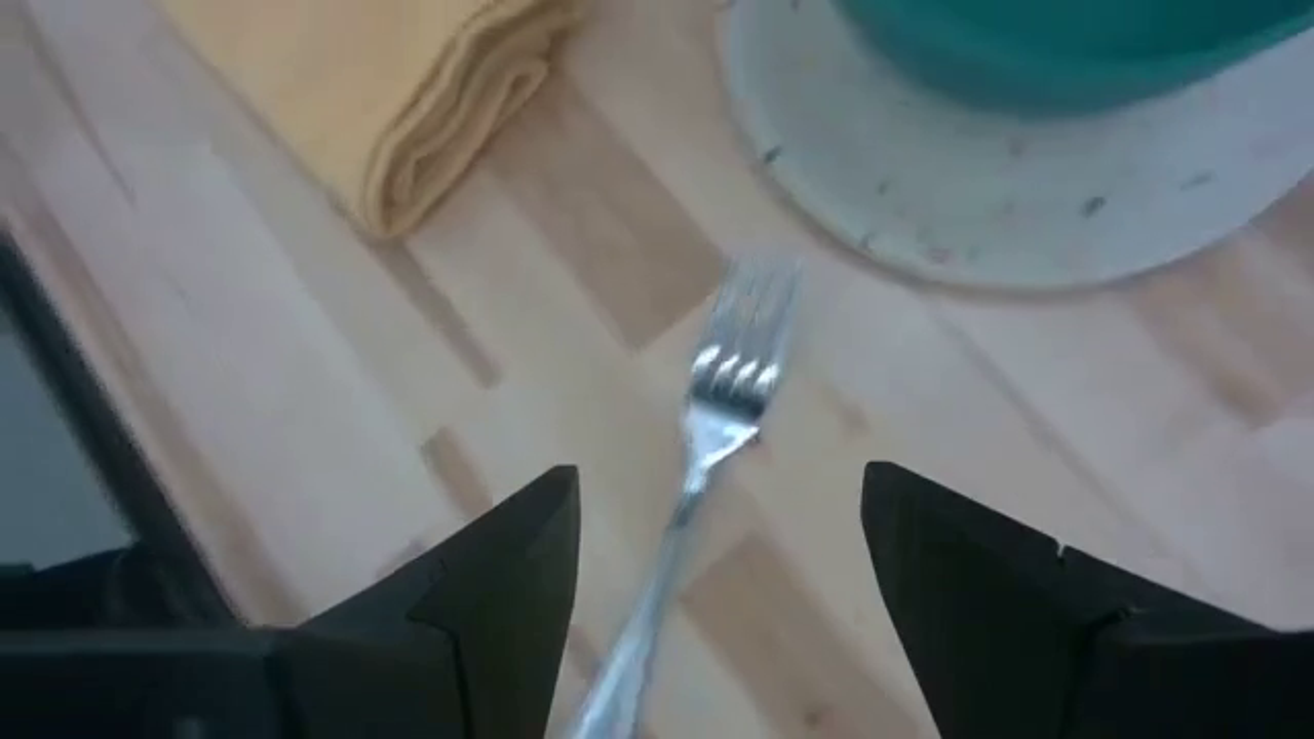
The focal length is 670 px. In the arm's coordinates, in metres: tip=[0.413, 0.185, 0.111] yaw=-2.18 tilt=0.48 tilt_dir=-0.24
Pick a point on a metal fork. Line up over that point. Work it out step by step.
Metal fork: pixel (709, 440)
Going straight down, the gripper lands at: (757, 459)
Error right in the image ≈ -0.017 m
Error up in the image ≈ 0.007 m
Image right, in the arm's axes = (cos(yaw), sin(yaw)) = (cos(-2.18), sin(-2.18)) = (-0.572, -0.820)
Image up, in the arm's axes = (-sin(yaw), cos(yaw)) = (0.820, -0.572)
Move = error right × image right + error up × image up = -0.017 × (-0.572, -0.820) + 0.007 × (0.820, -0.572) = (0.015, 0.010) m
New position = tip + move = (0.413, 0.185) + (0.015, 0.010) = (0.428, 0.195) m
Distance to move = √(0.015² + 0.010²) = 0.018 m
Lined up to begin with (within 0.02 m)? 0.018 < 0.02, so yes
